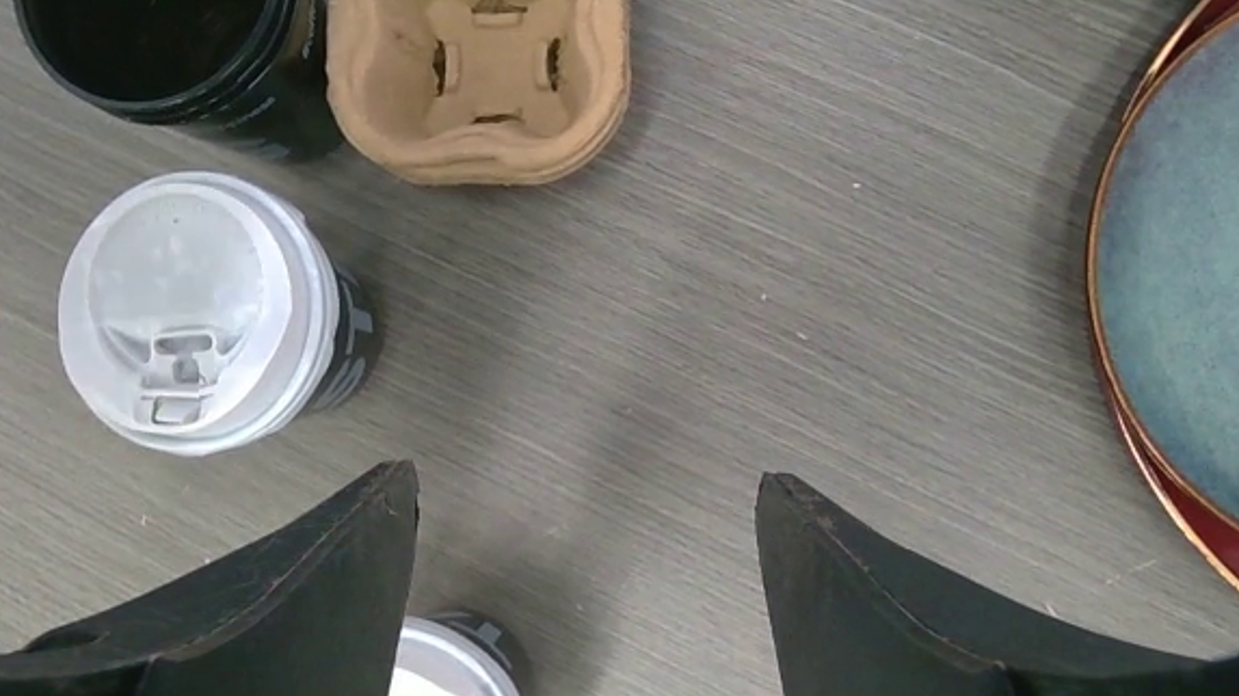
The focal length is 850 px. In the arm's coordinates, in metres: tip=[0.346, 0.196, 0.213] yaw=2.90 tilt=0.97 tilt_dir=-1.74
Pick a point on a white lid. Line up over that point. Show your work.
White lid: at (184, 308)
Where the gripper would land: (641, 484)
Offset right in the picture ≈ -0.137 m
Offset up in the picture ≈ 0.054 m
Picture right, in the arm's axes = (cos(yaw), sin(yaw)) = (cos(2.90), sin(2.90)) = (-0.971, 0.239)
Picture up, in the arm's axes = (-sin(yaw), cos(yaw)) = (-0.239, -0.971)
Move = offset right × picture right + offset up × picture up = -0.137 × (-0.971, 0.239) + 0.054 × (-0.239, -0.971) = (0.120, -0.085) m
Goal = tip + move = (0.346, 0.196) + (0.120, -0.085) = (0.466, 0.111) m
Distance to move = √(0.120² + (-0.085)²) = 0.147 m
Already lined up (within 0.02 m)? 0.147 ≥ 0.02, so no
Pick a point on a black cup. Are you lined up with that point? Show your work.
Black cup: at (169, 5)
Where the gripper would land: (641, 484)
Offset right in the picture ≈ -0.175 m
Offset up in the picture ≈ 0.177 m
Picture right, in the arm's axes = (cos(yaw), sin(yaw)) = (cos(2.90), sin(2.90)) = (-0.971, 0.239)
Picture up, in the arm's axes = (-sin(yaw), cos(yaw)) = (-0.239, -0.971)
Move = offset right × picture right + offset up × picture up = -0.175 × (-0.971, 0.239) + 0.177 × (-0.239, -0.971) = (0.128, -0.214) m
Goal = tip + move = (0.346, 0.196) + (0.128, -0.214) = (0.474, -0.018) m
Distance to move = √(0.128² + (-0.214)²) = 0.249 m
Lined up (within 0.02 m)? 0.249 ≥ 0.02, so no
